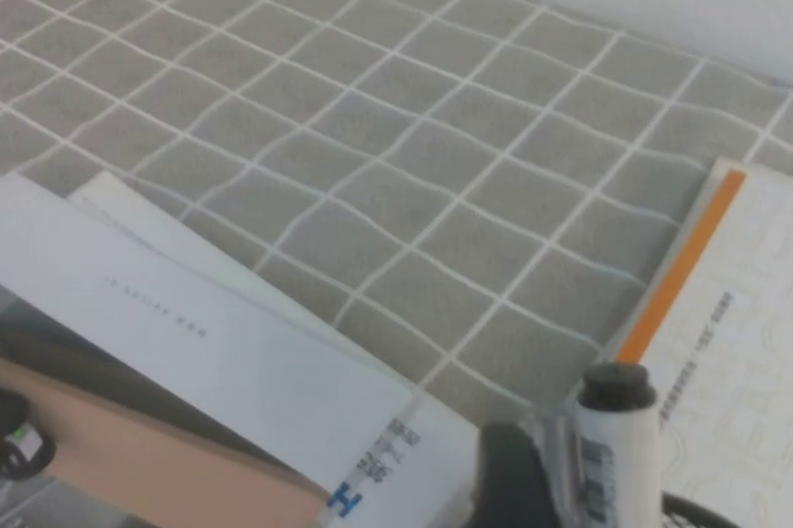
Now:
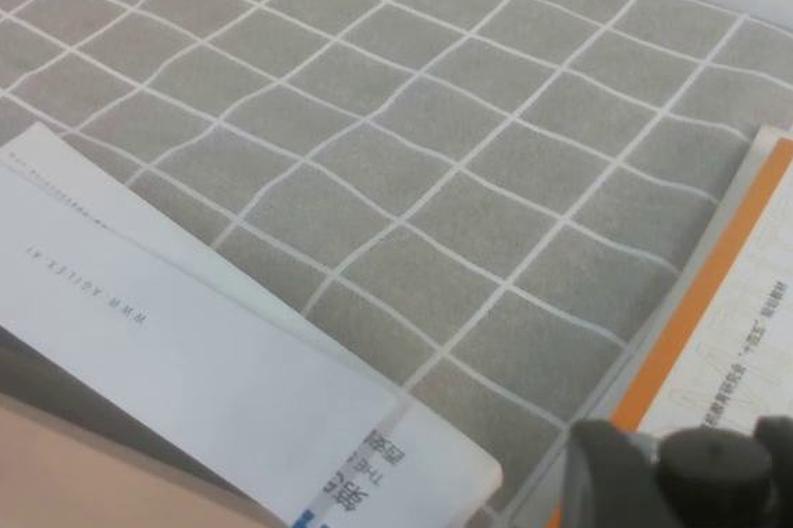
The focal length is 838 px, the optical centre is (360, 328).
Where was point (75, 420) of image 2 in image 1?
[155, 416]
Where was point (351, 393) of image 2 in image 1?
[376, 390]
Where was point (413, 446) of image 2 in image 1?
[428, 432]
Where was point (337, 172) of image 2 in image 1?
[355, 206]
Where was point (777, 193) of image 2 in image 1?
[727, 218]
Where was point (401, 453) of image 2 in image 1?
[418, 437]
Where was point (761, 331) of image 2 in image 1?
[711, 334]
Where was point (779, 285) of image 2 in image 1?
[726, 295]
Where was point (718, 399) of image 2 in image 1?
[674, 390]
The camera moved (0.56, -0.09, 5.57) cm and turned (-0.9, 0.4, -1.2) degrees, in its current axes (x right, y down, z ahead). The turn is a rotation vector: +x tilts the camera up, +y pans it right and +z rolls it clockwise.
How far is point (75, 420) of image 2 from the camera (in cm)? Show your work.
Same point in image 1: (155, 416)
Lens distortion: small
Without the rotation = (155, 416) rotated by (0.9, -0.4, 1.2) degrees = (147, 398)
Shift in x = 147 - 75 = 72 px
Pixels from centre = 147 - 360 = -213 px
Depth = (focal length * move right - pixels from centre * move ahead) / shift = (838 * 0.56 - (-213) * 5.57) / 72 = (469.28 - (-1186.41)) / 72 = 1655.69 / 72 = 23.0 cm
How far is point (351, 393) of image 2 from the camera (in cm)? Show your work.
Same point in image 1: (376, 390)
Lens distortion: small
Without the rotation = (376, 390) rotated by (0.9, -0.4, 1.2) degrees = (369, 377)
Shift in x = 369 - 351 = 18 px
Pixels from centre = 369 - 360 = 9 px
Depth = (focal length * move right - pixels from centre * move ahead) / shift = (838 * 0.56 - 9 * 5.57) / 18 = (469.28 - 50.13) / 18 = 419.15 / 18 = 23.3 cm
